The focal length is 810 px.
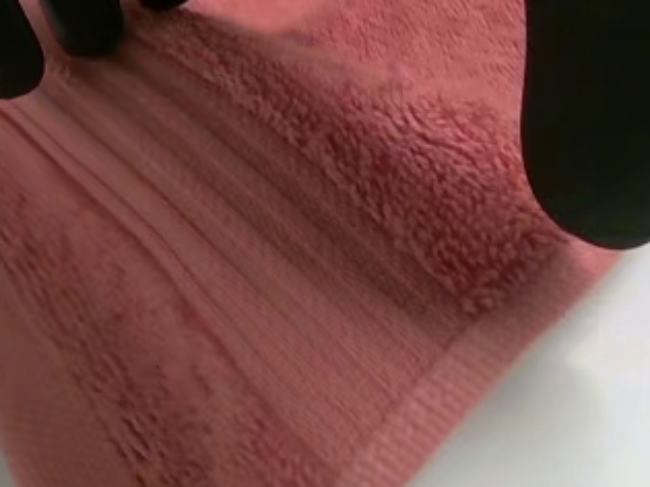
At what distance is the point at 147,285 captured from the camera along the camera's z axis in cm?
14.8

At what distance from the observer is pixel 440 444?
0.134 meters

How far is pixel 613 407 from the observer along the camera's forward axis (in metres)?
0.140

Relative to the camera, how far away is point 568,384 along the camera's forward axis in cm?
14.2

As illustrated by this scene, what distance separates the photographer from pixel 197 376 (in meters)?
0.138

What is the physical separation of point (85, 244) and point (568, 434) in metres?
0.092

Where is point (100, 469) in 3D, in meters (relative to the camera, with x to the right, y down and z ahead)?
(-0.036, 0.036, 0.130)

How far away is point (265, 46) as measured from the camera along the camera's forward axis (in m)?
0.180

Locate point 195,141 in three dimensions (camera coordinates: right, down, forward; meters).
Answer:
(-0.027, -0.021, 0.166)

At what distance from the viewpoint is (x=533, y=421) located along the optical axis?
0.454 feet

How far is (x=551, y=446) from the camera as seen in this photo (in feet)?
0.447

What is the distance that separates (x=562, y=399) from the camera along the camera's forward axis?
0.461ft

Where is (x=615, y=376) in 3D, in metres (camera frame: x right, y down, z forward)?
(0.049, 0.022, 0.143)
